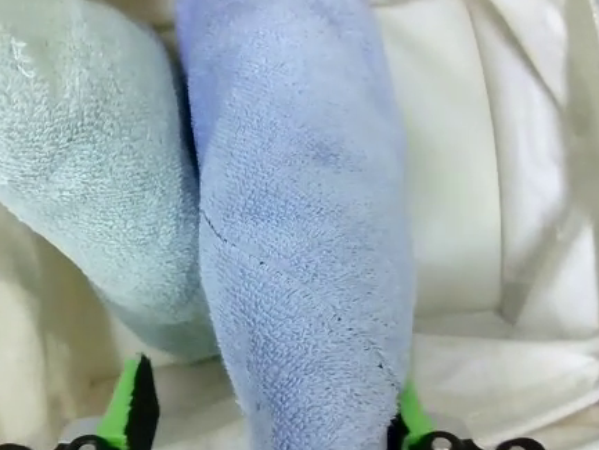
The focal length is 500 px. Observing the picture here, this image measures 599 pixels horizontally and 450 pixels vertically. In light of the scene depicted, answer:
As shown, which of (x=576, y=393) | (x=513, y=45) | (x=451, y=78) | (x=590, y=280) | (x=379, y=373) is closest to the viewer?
(x=379, y=373)

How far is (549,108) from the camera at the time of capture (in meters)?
0.24

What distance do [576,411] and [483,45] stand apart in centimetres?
19.3

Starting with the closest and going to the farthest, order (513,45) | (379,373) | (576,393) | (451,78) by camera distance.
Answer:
(379,373) → (576,393) → (513,45) → (451,78)

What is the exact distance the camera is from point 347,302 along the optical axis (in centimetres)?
12.0

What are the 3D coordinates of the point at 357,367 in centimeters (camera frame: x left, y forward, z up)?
(-1.4, 11.4, -3.3)

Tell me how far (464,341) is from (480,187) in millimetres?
99

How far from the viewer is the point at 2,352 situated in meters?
0.17

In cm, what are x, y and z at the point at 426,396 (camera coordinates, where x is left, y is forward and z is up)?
(-5.4, 19.9, -7.2)

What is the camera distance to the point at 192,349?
0.26 meters

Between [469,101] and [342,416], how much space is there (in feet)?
0.70

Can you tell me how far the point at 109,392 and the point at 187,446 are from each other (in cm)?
9.6

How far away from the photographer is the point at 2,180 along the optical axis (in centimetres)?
11.9

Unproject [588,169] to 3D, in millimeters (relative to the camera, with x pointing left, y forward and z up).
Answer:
(-139, 213, 26)

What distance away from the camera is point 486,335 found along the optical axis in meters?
0.22

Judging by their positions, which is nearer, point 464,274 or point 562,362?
point 562,362

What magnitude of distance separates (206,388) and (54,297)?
9.0cm

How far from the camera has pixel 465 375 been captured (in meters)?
0.20

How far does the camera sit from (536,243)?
0.857 ft

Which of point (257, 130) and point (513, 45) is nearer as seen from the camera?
point (257, 130)

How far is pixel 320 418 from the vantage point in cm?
10.5

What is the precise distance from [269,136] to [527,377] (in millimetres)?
153

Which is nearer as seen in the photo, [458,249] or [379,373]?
[379,373]
